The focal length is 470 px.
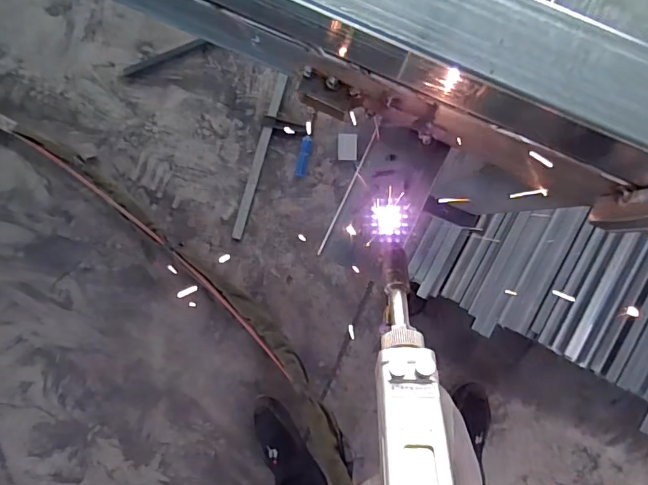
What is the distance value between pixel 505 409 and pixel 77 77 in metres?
1.255

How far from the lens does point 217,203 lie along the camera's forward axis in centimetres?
108.2

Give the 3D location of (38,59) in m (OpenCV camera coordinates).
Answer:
(-0.677, -0.434, 1.112)

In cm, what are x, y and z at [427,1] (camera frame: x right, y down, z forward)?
(5.3, -12.3, 23.8)

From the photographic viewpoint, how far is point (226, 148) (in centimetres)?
108.6

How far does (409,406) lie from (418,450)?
0.023 m

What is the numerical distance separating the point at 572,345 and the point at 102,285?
1.040 m

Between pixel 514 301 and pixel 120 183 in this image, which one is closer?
pixel 514 301

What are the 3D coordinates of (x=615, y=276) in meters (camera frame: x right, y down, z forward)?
(0.597, 0.070, 0.962)

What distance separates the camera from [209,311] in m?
1.080

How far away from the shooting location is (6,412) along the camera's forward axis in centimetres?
108.8

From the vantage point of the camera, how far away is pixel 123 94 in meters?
1.094

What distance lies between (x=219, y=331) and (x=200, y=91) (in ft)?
1.848

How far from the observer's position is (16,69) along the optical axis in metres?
1.109

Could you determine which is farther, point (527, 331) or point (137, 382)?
point (137, 382)

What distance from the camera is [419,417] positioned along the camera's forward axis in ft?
0.826

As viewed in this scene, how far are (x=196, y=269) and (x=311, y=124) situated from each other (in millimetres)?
419

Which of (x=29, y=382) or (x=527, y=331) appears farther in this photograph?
(x=29, y=382)

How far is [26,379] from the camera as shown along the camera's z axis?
3.560ft

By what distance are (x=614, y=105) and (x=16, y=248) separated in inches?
48.11

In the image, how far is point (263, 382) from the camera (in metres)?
1.055
